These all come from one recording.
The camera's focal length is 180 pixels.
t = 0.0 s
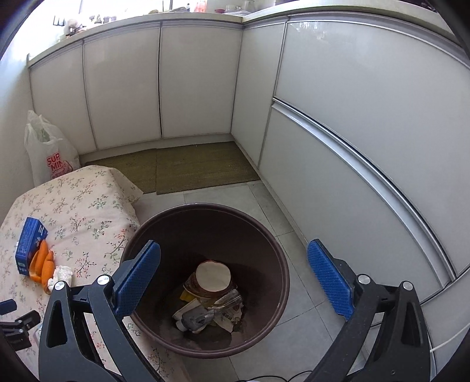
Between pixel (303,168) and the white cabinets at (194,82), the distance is 69 cm.
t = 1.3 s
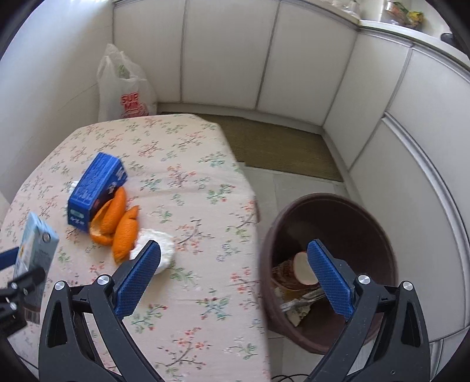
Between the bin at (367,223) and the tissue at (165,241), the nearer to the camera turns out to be the tissue.
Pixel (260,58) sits 67 cm from the camera.
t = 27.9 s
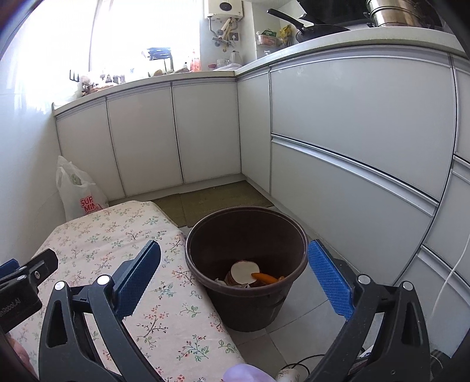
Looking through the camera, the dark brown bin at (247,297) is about 25 cm away.
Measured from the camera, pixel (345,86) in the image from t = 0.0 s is 30 cm away.
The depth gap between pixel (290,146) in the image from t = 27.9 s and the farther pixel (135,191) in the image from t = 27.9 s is 36 cm.
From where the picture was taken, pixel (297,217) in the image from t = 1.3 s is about 29 cm away.
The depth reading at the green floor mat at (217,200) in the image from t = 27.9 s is 111 cm.
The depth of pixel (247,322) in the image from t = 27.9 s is 35 cm.
